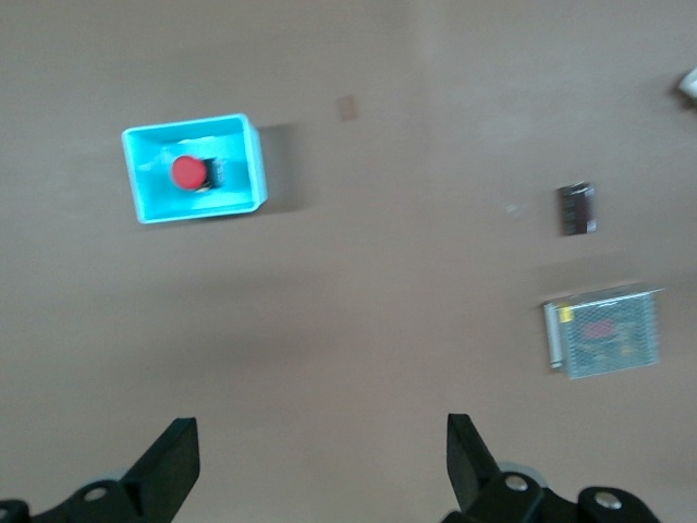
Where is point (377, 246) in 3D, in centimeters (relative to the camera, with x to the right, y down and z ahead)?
(3.4, -2.6, 56.2)

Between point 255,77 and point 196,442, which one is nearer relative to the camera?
point 196,442

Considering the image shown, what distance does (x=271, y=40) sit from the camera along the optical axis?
52.0cm

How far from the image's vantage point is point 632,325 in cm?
53.4

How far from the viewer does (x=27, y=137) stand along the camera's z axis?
553 mm

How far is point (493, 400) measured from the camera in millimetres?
596

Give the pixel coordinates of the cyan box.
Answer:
(248, 163)

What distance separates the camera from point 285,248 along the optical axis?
567 mm

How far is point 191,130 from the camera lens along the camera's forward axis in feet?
1.65

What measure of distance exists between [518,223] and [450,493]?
16.03 inches

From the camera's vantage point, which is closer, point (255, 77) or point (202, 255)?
point (255, 77)

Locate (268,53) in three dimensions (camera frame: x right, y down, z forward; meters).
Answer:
(-0.104, -0.265, 0.523)

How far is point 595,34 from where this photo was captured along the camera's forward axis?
19.83 inches

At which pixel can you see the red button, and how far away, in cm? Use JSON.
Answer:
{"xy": [187, 172], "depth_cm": 47.6}

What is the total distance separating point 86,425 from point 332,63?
0.63m

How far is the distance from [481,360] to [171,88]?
1.794 feet

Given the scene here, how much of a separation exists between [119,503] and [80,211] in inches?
22.82

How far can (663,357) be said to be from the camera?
574 millimetres

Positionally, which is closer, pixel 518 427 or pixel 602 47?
pixel 602 47
